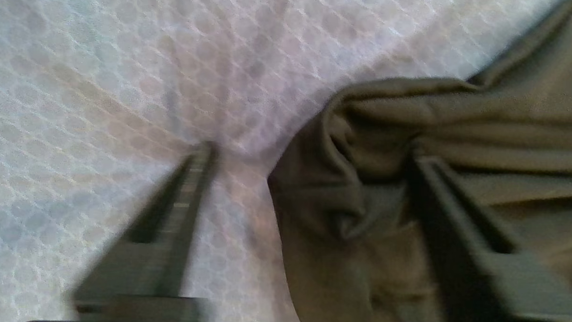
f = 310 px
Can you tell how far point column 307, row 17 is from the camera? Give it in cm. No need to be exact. 11
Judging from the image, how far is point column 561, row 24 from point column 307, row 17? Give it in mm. 95
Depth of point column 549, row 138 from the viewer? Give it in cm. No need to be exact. 12
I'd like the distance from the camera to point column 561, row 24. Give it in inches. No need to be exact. 5
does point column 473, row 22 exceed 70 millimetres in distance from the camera Yes.
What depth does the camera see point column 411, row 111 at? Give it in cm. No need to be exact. 11
